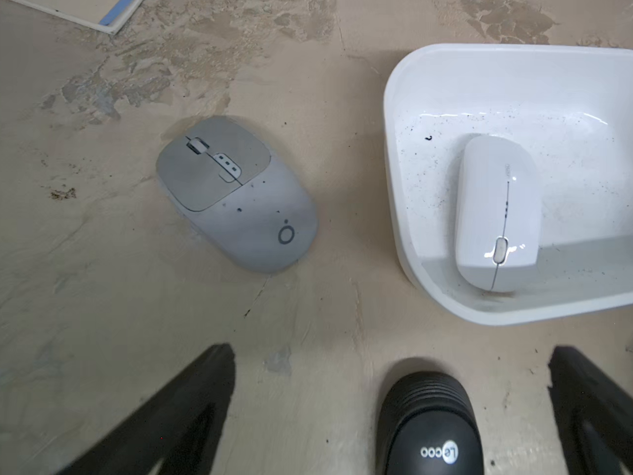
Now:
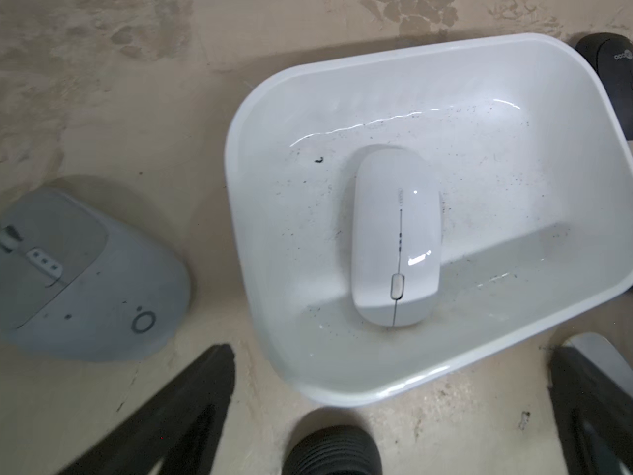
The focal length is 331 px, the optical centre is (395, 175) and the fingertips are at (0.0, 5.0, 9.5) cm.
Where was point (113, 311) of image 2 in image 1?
[269, 216]
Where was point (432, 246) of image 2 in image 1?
[532, 222]
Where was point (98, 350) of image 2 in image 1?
[251, 248]
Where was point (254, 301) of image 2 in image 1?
[401, 227]
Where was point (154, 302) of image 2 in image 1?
[295, 221]
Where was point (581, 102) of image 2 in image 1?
out of view
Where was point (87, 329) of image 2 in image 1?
[250, 225]
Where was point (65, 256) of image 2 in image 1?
[241, 163]
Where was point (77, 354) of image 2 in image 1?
[236, 246]
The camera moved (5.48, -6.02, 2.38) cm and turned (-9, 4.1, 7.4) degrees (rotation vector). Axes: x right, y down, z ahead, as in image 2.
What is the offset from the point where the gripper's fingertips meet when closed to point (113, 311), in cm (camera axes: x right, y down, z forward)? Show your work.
Match in image 1: (269, 216)
Lens distortion: small
With the camera's turn undone = (269, 216) rotated by (9, -4.1, -7.4) degrees = (246, 182)
Parallax in x = 246 - 113 = 133 px
Pixels from centre = 246 - 395 = -149 px
Depth = (focal length × move right - pixels from centre × move ahead) / parallax = (331 × 5.48 - (-149) × 2.38) / 133 = (1813.88 - (-354.62)) / 133 = 2168.5 / 133 = 16.3 cm
Right of the camera ≈ -13.9 cm
Down from the camera ≈ 6.3 cm
Offset = (right, down, depth) - fingertips = (-13.9, 6.3, 16.3) - (0.0, 5.0, 9.5) = (-13.9, 1.3, 6.8) cm
Would the fingertips close on that exact spot? no
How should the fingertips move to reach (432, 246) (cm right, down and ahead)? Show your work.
Match in image 1: (532, 222)
Lens distortion: small
With the camera's turn undone = (532, 222) rotated by (9, -4.1, -7.4) degrees = (506, 153)
Parallax in y = 153 - 246 = -93 px
Pixels from centre = 153 - 175 = -22 px
Depth = (focal length × move down - pixels from centre × move ahead) / parallax = (331 × (-6.02) - (-22) × 2.38) / (-93) = (-1992.62 - (-52.36)) / (-93) = -1940.26 / (-93) = 20.9 cm
Right of the camera ≈ 2.3 cm
Down from the camera ≈ 4.2 cm
Offset = (right, down, depth) - fingertips = (2.3, 4.2, 20.9) - (0.0, 5.0, 9.5) = (2.3, -0.8, 11.4) cm
Would the fingertips close on that exact spot? no
